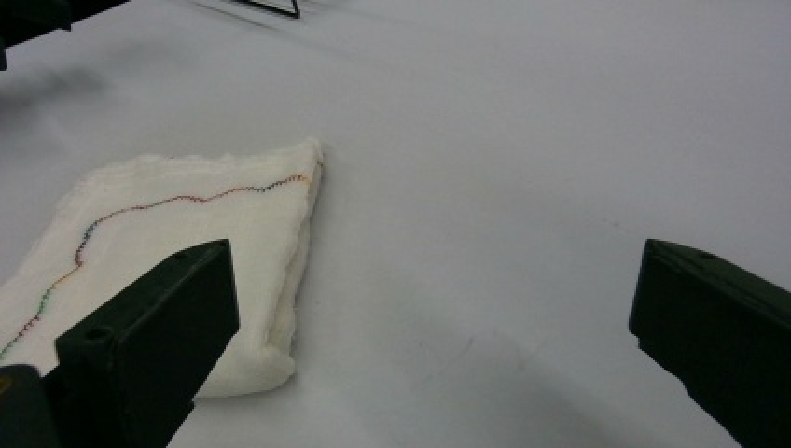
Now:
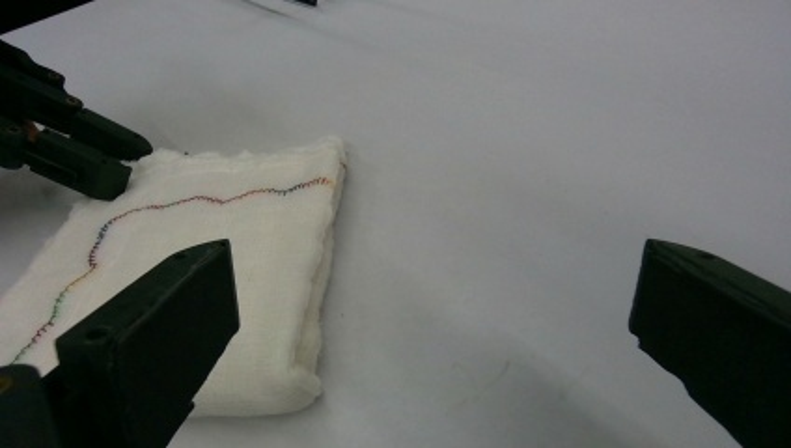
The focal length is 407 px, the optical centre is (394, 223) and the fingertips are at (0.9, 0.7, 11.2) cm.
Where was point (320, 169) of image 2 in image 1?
[297, 167]
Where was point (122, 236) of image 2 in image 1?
[107, 235]
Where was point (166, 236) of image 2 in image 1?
[150, 233]
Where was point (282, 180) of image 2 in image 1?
[261, 178]
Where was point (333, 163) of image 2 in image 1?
[309, 161]
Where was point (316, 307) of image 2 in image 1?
[291, 294]
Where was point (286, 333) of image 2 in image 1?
[259, 315]
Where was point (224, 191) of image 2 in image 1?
[206, 190]
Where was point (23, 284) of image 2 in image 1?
[10, 285]
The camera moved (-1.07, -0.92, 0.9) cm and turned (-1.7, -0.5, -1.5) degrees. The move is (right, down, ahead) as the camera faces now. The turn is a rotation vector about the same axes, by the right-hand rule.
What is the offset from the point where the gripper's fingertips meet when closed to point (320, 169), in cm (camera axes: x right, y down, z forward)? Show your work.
Match in image 1: (297, 167)
Lens distortion: small
Corrected for the turn = (297, 167) rotated by (1.7, 0.5, 1.5) degrees = (302, 152)
Shift in x = 302 − 320 = -18 px
Pixels from centre = 302 − 394 = -92 px
Depth = (focal length × move right − pixels from centre × move ahead) / shift = (407 × (-1.07) − (-92) × 0.9) / (-18) = (-435.49 − (-82.8)) / (-18) = -352.69 / (-18) = 19.6 cm
Right of the camera = (x − centre x) × depth / focal length = (320 − 394) × 19.6 / 407 = -3.6 cm
Down from the camera = (y − centre y) × depth / focal length = (169 − 223) × 19.6 / 407 = -2.6 cm
Offset = (right, down, depth) − fingertips = (-3.6, -2.6, 19.6) − (0.9, 0.7, 11.2) = (-4.5, -3.3, 8.4) cm
Between the fingers? no
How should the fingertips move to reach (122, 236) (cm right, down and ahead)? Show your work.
Match in image 1: (107, 235)
Lens distortion: small
Corrected for the turn = (107, 235) rotated by (1.7, 0.5, 1.5) degrees = (112, 215)
Shift in y = 215 − 236 = -21 px
Pixels from centre = 215 − 223 = -8 px
Depth = (focal length × move down − pixels from centre × move ahead) / shift = (407 × (-0.92) − (-8) × 0.9) / (-21) = (-374.44 − (-7.2)) / (-21) = -367.24 / (-21) = 17.5 cm
Right of the camera = (x − centre x) × depth / focal length = (122 − 394) × 17.5 / 407 = -11.7 cm
Down from the camera = (y − centre y) × depth / focal length = (236 − 223) × 17.5 / 407 = 0.6 cm
Offset = (right, down, depth) − fingertips = (-11.7, 0.6, 17.5) − (0.9, 0.7, 11.2) = (-12.6, -0.1, 6.3) cm
Between the fingers? no
